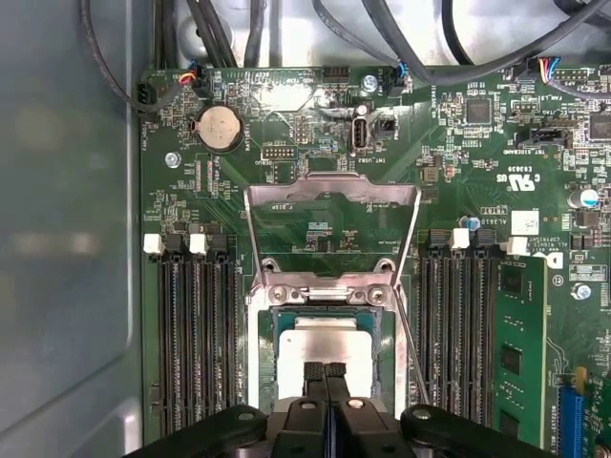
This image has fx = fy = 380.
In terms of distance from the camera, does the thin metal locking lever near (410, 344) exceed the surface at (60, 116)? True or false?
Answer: True.
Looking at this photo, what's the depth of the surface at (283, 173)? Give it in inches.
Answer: About 7.2 inches.
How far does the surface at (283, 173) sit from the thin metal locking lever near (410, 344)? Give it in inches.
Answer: About 4.0 inches.
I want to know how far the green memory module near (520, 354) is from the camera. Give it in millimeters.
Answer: About 157 millimeters.
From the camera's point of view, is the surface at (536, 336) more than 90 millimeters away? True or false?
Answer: True.
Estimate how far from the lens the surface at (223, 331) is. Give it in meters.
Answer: About 0.182 meters.
